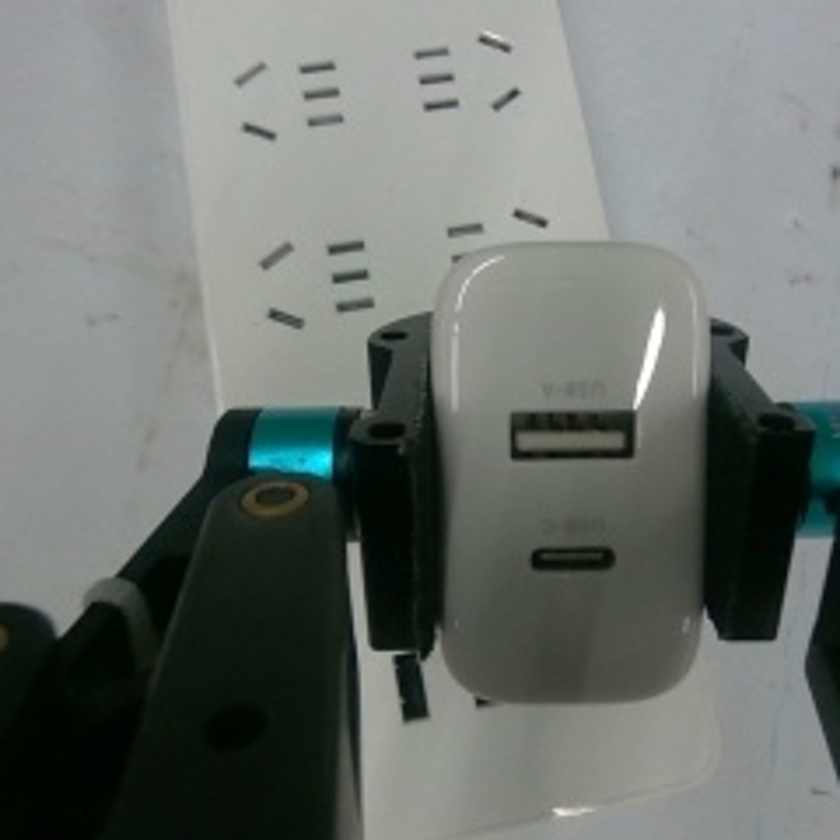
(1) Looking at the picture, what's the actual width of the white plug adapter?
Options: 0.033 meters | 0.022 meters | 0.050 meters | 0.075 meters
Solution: 0.033 meters
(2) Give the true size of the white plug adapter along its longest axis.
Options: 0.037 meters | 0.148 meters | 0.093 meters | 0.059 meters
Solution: 0.059 meters
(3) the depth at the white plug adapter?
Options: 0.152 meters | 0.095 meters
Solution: 0.095 meters
